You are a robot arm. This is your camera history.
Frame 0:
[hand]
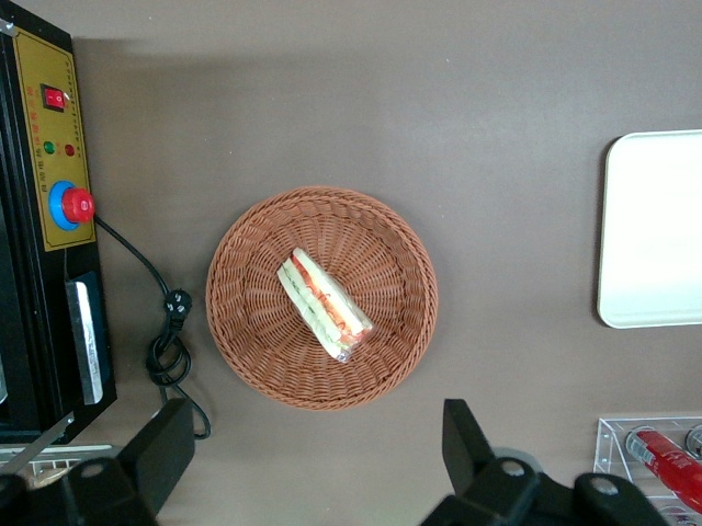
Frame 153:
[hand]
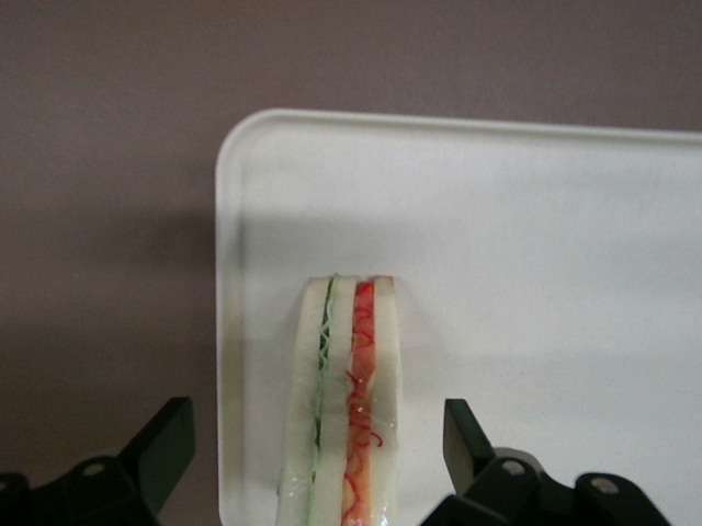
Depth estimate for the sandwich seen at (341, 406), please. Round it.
7 in.
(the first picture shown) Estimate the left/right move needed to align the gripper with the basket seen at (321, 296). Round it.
Left 1 in.
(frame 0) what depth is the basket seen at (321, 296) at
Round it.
20 in.
